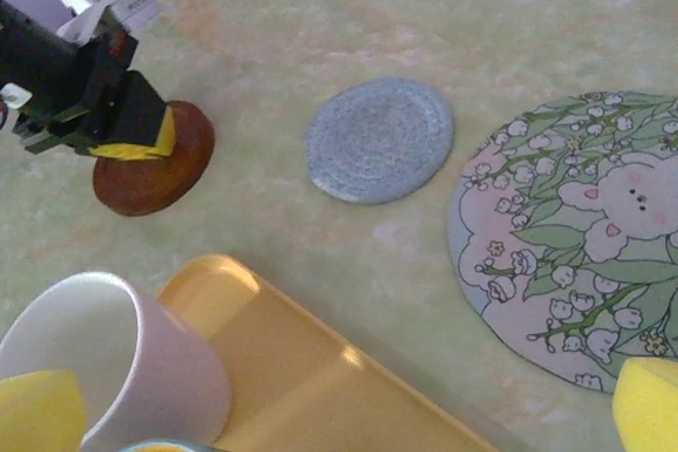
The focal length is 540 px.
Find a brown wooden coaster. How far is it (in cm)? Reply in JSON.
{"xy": [134, 187], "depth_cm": 41.0}
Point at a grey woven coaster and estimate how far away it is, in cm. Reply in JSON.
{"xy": [381, 138], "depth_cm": 36.7}
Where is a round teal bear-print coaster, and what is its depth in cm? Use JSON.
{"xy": [611, 231], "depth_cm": 28.3}
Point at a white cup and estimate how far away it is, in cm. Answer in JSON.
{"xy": [151, 379], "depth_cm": 22.2}
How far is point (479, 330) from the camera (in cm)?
28.0
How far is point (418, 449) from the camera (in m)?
0.254
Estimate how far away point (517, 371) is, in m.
0.263
